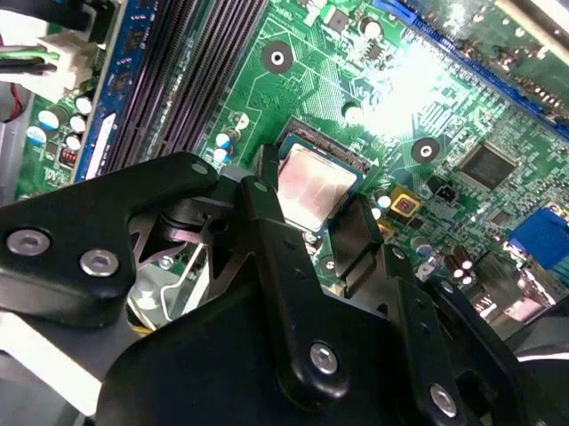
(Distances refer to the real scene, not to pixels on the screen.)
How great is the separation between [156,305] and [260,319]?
0.16 meters

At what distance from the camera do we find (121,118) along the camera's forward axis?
140 mm

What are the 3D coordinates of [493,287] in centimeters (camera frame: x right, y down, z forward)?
(10.3, 3.8, 17.1)

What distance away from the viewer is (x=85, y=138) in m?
0.12

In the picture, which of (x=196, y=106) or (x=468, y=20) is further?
(x=196, y=106)

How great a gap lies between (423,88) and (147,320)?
0.603 feet

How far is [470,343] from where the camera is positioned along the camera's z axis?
0.332 ft

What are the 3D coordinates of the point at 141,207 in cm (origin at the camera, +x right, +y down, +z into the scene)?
(-3.4, -0.1, 8.4)

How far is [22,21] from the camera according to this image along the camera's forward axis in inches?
5.27

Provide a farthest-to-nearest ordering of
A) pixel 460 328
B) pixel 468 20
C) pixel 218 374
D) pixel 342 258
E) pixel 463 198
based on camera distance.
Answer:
pixel 463 198, pixel 342 258, pixel 460 328, pixel 468 20, pixel 218 374

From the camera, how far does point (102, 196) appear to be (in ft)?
0.26

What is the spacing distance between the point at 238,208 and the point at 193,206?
0.043ft

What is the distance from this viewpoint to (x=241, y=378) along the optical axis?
6.0 cm

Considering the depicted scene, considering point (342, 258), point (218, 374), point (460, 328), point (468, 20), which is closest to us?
point (218, 374)

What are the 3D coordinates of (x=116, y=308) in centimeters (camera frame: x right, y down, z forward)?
(-3.1, 1.8, 6.5)

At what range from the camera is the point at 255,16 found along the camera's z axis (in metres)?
0.13

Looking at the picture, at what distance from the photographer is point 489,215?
0.561 feet

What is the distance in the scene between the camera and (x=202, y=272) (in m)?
0.19

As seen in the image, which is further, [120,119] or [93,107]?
[120,119]

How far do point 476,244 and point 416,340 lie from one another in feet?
0.40

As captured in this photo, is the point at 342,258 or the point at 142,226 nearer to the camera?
the point at 142,226

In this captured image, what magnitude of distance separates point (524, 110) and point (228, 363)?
15.1cm

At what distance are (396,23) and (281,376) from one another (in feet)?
0.41
